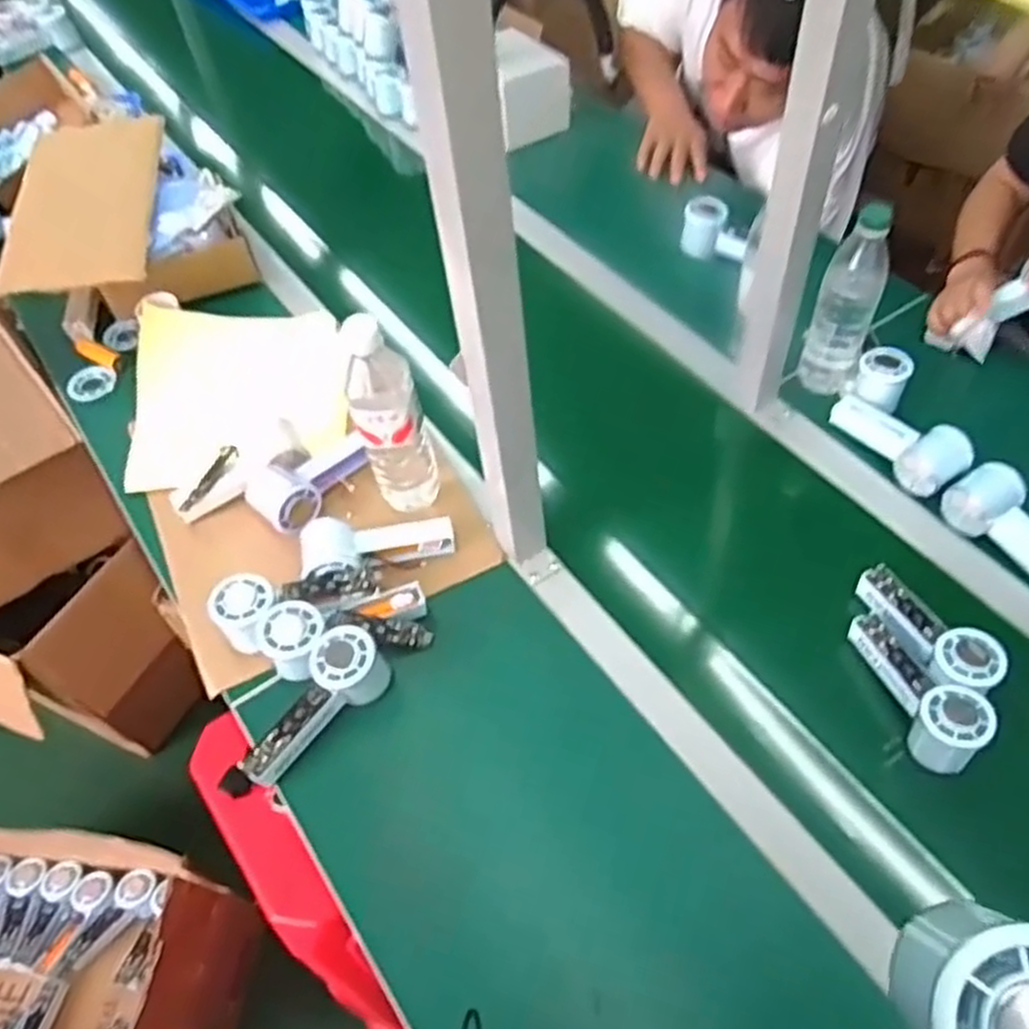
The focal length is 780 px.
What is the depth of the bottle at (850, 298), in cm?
84.6
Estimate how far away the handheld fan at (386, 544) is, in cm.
78.9
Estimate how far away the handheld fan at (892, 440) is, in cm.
83.7
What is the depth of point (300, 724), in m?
0.666
